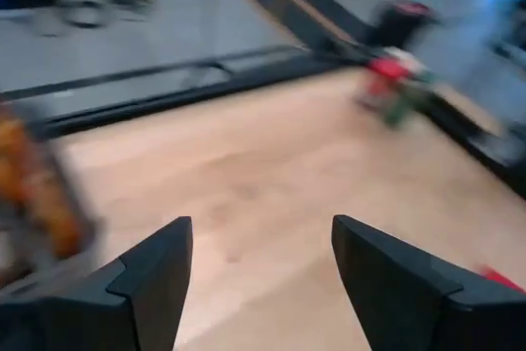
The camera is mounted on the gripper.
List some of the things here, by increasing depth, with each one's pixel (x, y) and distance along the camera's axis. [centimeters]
1. orange plush toy: [49, 203], 31.0 cm
2. green object: [412, 92], 53.4 cm
3. red object: [387, 71], 55.8 cm

